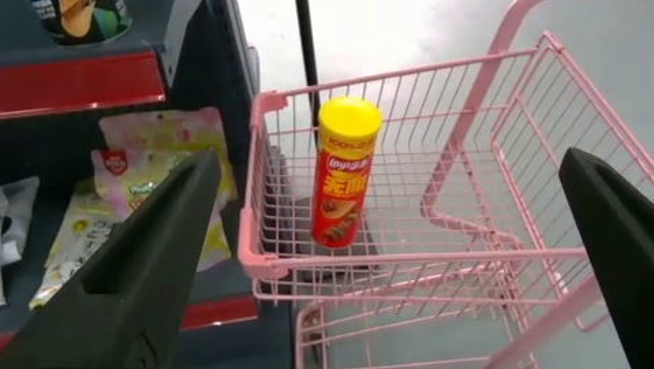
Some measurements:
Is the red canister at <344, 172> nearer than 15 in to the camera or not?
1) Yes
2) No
2)
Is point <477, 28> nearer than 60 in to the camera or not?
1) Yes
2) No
2)
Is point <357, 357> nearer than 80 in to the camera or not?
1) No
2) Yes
2)
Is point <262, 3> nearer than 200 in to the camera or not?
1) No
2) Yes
2)
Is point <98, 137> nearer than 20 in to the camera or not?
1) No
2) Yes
1)
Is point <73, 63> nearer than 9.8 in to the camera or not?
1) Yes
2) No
2)
